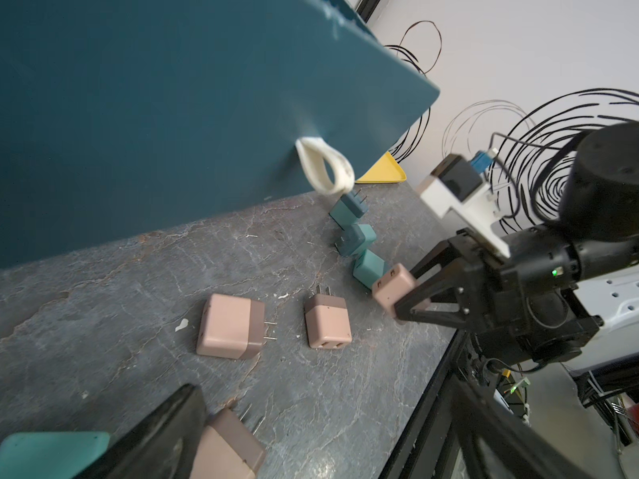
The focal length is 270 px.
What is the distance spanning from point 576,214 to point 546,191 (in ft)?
1.610

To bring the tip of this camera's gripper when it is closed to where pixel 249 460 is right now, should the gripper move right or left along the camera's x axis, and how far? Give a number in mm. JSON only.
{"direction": "left", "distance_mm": 46}

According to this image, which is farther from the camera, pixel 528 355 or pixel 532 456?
pixel 528 355

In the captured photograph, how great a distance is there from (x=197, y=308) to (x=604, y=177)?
309 mm

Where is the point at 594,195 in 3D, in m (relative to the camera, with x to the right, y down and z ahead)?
(0.191, -0.029, 0.180)

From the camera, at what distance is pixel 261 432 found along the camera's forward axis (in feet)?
0.664

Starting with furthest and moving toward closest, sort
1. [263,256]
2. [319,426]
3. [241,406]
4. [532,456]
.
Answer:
[263,256]
[319,426]
[241,406]
[532,456]

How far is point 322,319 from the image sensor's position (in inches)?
10.25

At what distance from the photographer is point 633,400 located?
68.5 cm

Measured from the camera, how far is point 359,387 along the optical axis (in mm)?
272

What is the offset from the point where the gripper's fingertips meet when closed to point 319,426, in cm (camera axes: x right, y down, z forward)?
(-0.3, 9.9, 13.3)

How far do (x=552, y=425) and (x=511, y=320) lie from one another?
38.5 cm

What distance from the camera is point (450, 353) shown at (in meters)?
0.390

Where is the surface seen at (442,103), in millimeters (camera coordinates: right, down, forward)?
(318, -326, 682)

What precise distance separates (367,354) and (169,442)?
0.256m

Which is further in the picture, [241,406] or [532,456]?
[241,406]

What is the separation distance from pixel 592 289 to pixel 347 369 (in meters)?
0.332

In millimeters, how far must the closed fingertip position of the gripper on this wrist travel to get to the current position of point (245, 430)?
115

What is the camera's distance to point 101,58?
70mm

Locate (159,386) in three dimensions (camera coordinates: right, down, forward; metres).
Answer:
(-0.108, 0.094, 0.184)

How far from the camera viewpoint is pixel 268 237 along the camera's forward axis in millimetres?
317

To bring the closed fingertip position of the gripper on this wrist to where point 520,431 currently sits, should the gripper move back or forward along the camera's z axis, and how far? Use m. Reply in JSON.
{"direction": "back", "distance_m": 0.029}

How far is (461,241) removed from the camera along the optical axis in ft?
0.880

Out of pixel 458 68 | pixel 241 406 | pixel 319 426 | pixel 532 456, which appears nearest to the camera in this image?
pixel 532 456

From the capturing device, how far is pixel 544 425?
42.0 centimetres

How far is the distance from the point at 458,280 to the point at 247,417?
0.202 meters

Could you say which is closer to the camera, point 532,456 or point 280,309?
point 532,456
